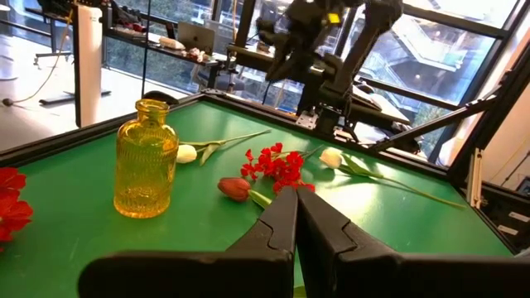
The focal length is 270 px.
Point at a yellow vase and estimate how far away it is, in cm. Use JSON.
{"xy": [147, 139], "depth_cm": 28.1}
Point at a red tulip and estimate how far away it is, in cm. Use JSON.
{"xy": [234, 186], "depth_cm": 37.9}
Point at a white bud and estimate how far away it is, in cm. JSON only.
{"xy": [330, 157], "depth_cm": 57.3}
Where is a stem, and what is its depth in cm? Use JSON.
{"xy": [420, 193], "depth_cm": 60.6}
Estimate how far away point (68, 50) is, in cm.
330.5
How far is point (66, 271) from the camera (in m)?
0.237
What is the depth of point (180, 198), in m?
0.370
